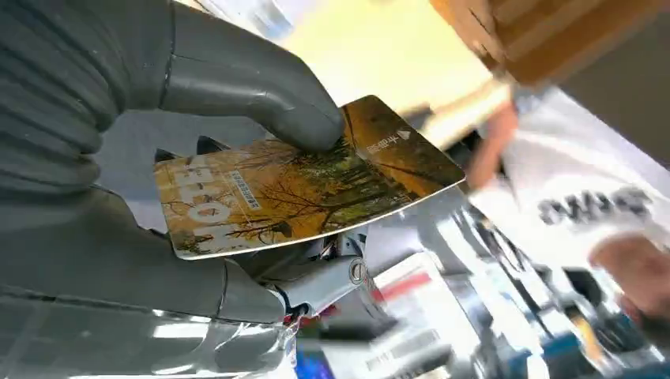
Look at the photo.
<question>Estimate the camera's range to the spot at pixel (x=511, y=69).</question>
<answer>23.5 cm</answer>
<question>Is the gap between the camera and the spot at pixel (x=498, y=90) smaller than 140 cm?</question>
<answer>yep</answer>
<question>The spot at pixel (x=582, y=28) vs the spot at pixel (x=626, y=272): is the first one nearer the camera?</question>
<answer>yep</answer>
